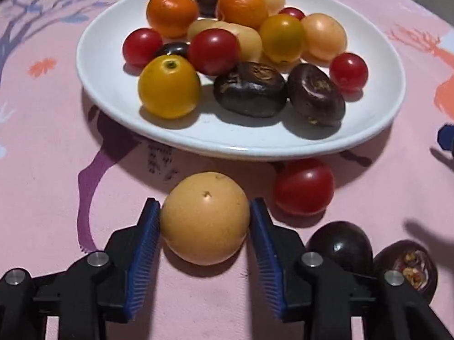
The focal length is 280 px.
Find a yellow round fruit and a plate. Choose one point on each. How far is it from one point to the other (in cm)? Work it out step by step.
Yellow round fruit: pixel (204, 215), depth ≈ 10.5 cm
Plate: pixel (211, 132), depth ≈ 16.4 cm
Difference across the image ≈ 3.3 cm
Depth difference = 16.4 − 10.5 = 5.9 cm
Total distance = √(difference across the image² + depth difference²) = √(3.3² + 5.9²) = 6.8 cm
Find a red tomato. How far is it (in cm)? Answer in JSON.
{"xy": [305, 183], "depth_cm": 12.3}
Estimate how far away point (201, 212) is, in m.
0.105
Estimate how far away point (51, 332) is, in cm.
9.6
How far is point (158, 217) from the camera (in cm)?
11.7
